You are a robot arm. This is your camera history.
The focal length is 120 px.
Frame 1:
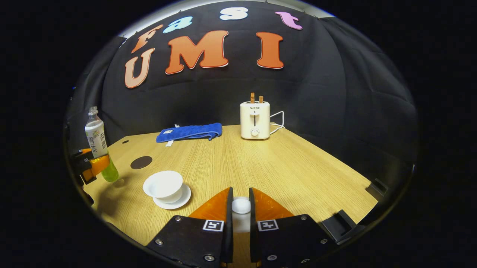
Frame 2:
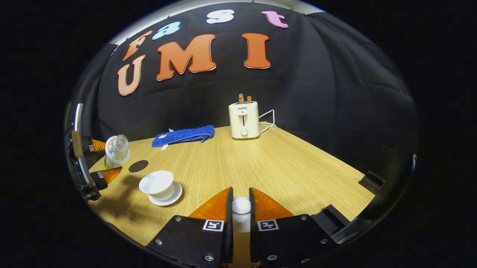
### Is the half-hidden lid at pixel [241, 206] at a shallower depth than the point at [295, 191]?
yep

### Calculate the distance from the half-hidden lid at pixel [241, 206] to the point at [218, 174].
20.3 cm or so.

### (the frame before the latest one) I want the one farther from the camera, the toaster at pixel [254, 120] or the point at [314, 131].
The point at [314, 131], by depth.

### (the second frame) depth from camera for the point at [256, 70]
Estimated at 64.1 cm.

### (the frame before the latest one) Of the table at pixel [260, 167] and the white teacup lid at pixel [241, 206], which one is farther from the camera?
I'd go with the table.

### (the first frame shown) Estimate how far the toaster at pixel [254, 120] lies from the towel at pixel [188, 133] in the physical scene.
approx 33.6 cm

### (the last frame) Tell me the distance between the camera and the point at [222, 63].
I'd say 59.2 cm.

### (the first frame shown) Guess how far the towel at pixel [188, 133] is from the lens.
The camera is 57.6 cm from the towel at pixel [188, 133].

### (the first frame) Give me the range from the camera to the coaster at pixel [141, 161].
It's roughly 33.4 cm from the lens.

